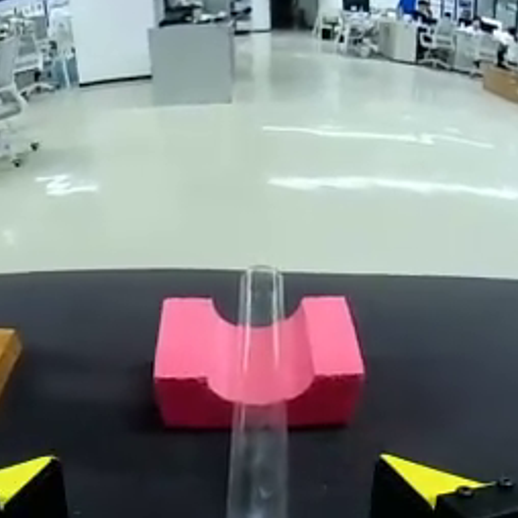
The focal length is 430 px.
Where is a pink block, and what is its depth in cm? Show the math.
Pixel: (304, 357)
Opposite edges: (156, 363), (361, 363)
Size in pixels = 361 - 156 = 205 px
Real size ≈ 7.8 cm
Depth = focal length × real size / size in pixels = 430 × 7.8 / 205 = 16.4 cm
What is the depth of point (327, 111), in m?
3.195
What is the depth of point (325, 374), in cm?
15.6
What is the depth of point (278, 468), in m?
0.151
